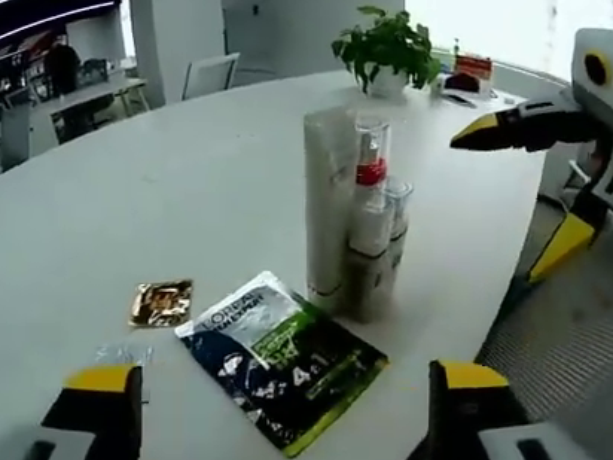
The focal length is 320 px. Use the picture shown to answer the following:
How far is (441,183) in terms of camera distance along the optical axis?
1.656 feet

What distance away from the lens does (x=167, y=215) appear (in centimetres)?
43.3

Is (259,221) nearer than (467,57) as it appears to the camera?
Yes

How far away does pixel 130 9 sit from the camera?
85.80 inches

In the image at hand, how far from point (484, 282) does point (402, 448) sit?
0.700 ft

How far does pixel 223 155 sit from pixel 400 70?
71.7 cm

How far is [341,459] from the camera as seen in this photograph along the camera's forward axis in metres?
0.181

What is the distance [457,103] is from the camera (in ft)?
3.458

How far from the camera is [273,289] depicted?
31.7 cm

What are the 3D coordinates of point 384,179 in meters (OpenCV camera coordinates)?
(0.065, -0.042, 0.253)

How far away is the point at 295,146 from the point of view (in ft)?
2.092

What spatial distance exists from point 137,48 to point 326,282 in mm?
3247

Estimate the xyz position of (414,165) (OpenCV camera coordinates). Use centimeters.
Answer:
(20.5, -11.9, 56.3)

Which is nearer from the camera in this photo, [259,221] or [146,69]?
[259,221]

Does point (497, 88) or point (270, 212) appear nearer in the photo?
point (270, 212)

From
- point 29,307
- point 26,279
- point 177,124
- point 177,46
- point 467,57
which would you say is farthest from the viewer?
point 177,46

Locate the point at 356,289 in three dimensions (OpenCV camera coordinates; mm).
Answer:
(43, 51, 264)

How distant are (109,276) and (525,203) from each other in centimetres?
65.1

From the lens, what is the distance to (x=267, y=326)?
10.89 inches

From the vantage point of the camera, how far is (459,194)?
0.477 metres

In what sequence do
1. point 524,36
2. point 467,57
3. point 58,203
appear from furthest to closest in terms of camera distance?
point 524,36 > point 467,57 > point 58,203

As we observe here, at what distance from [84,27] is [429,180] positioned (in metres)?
5.619

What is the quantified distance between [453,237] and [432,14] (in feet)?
8.044
